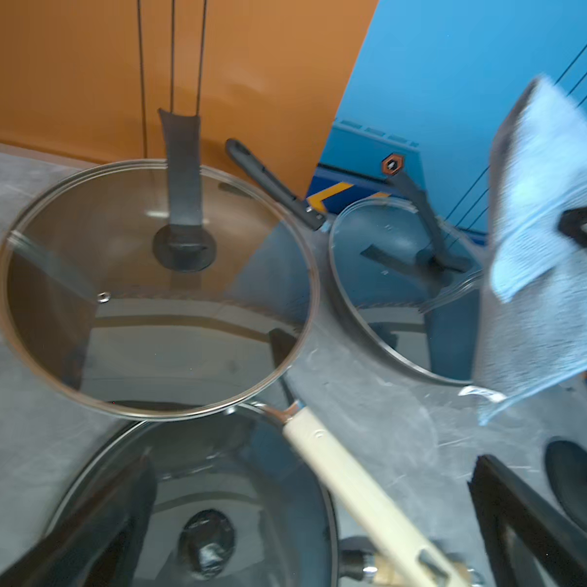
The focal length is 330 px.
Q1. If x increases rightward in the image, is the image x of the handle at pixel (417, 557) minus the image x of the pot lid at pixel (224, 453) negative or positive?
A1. Positive.

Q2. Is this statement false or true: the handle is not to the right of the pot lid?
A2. False.

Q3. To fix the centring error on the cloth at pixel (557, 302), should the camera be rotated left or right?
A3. Right.

